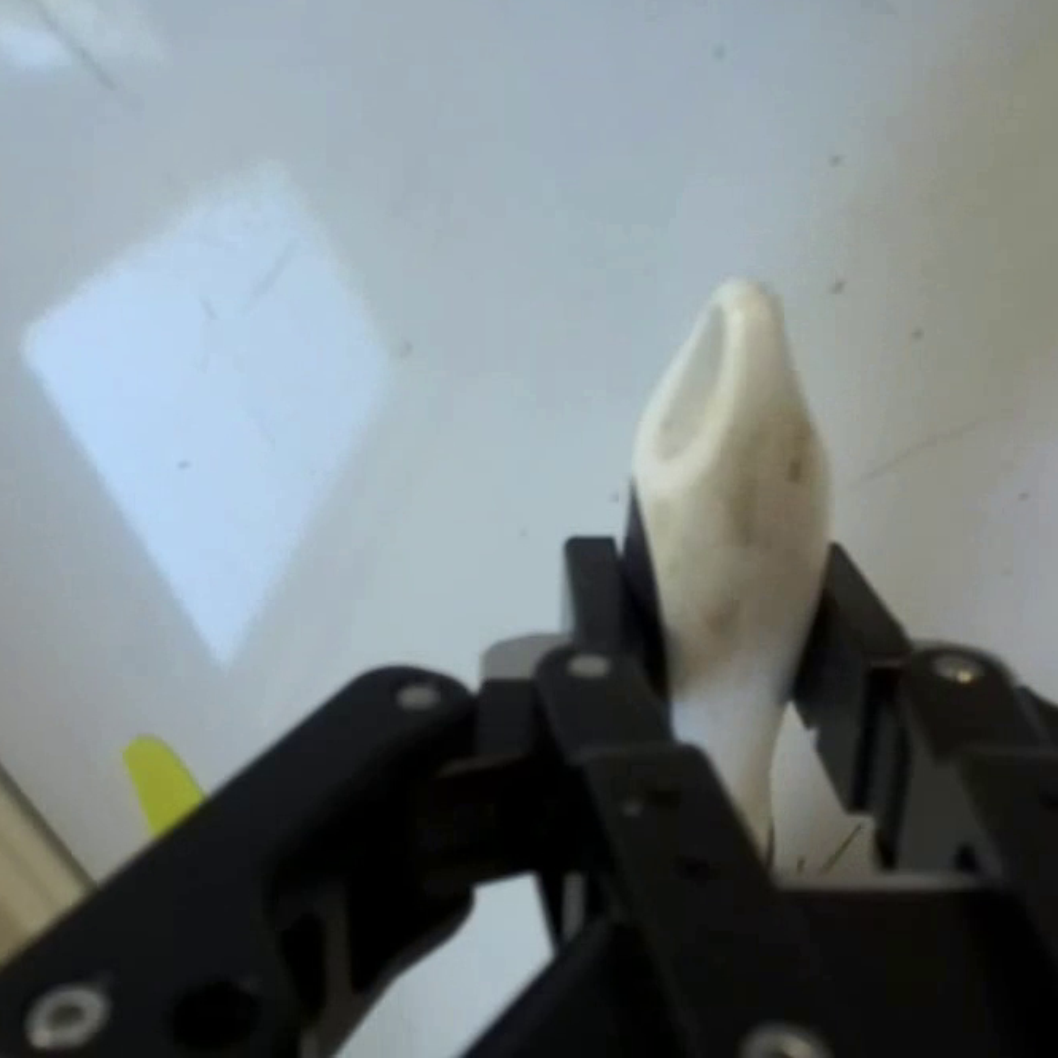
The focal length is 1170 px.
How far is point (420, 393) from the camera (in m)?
0.213
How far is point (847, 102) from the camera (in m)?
0.173
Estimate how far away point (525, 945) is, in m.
0.289
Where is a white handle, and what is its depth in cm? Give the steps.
Location: (729, 455)
Endpoints: (654, 579), (826, 550)
Apparent span = √((826 − 654)² + (579 − 550)²) = 174 px
Actual span ≈ 2.3 cm
Depth = focal length × actual span / apparent span = 1170 × 2.3 / 174 = 15.5 cm
